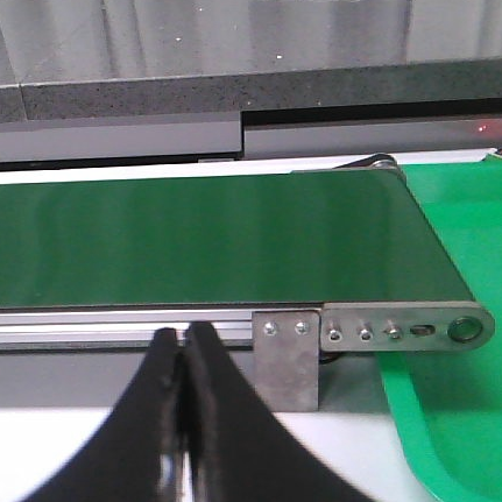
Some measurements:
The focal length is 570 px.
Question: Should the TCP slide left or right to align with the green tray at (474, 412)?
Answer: Right

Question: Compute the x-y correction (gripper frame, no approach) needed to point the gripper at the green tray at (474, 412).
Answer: 15 centimetres right / 14 centimetres down

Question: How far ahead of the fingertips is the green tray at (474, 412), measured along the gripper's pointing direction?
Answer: 15 centimetres

